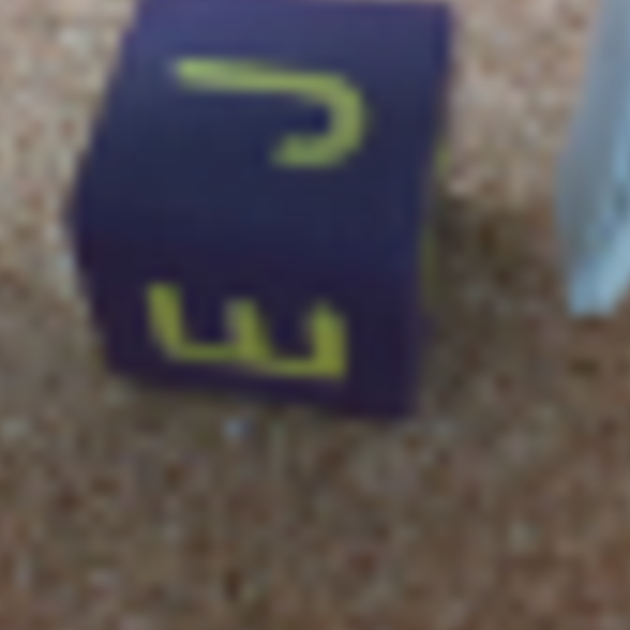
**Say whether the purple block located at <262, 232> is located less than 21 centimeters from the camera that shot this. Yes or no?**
Yes.

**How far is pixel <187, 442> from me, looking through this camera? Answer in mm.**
170 millimeters.

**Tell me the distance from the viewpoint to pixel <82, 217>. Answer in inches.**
6.1 inches.

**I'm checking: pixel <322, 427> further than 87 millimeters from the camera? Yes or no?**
Yes.

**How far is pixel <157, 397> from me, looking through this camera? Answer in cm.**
17.3 centimeters.

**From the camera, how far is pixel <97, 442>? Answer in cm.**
17.1 centimeters.

